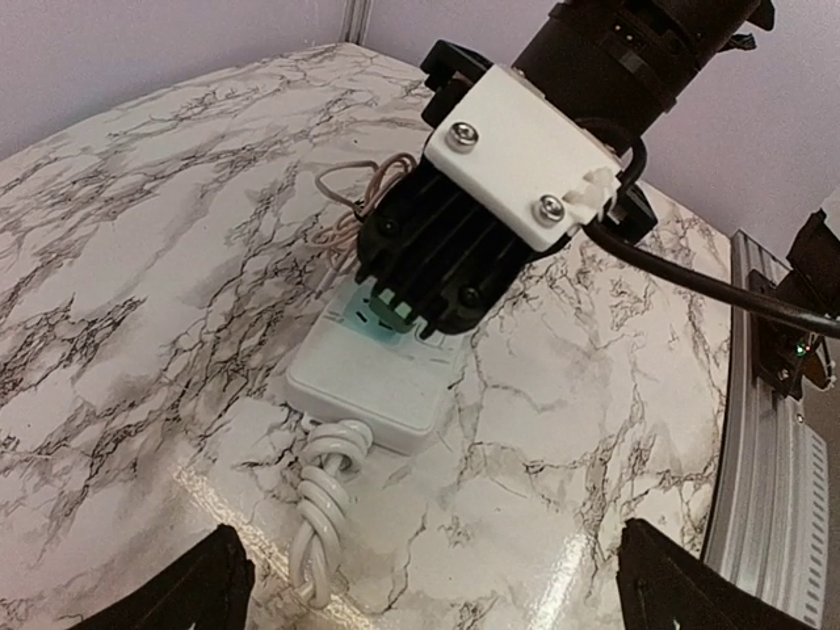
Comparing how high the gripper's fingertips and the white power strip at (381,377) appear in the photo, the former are lower.
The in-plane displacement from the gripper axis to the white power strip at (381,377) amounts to 0.025 m left and 0.028 m down.
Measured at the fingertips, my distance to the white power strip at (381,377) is 0.132 m.
